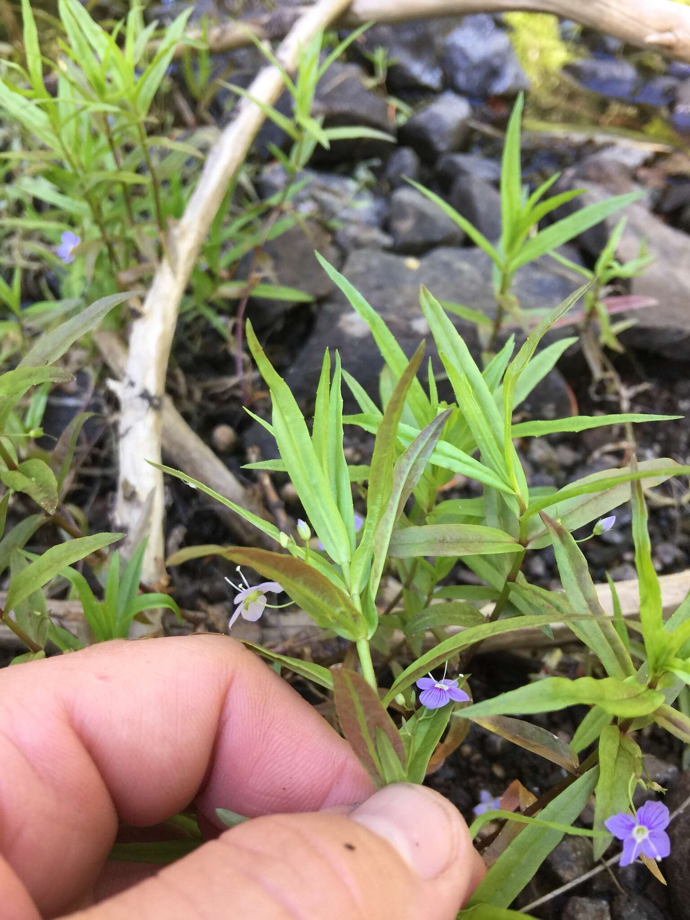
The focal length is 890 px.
spatial distance the dark gray rock at (405, 310) to the narrow green leaf at (302, 460)	19.6 centimetres
spatial distance the dried bare stick at (193, 452) to the lance-shaped leaf at (382, 472)	13.9 centimetres
spatial distance the small purple flower at (642, 832) to the spot at (155, 714)	9.2 centimetres
spatial distance the spot at (568, 457) to the spot at (490, 3)	17.6 centimetres
measured depth of the narrow green leaf at (302, 460)	17.3 centimetres
the dark gray rock at (405, 310) depth	35.7 centimetres
camera depth of the lance-shaped leaf at (382, 472)	16.3 centimetres
estimated depth of the small purple flower at (642, 832)	15.1 centimetres
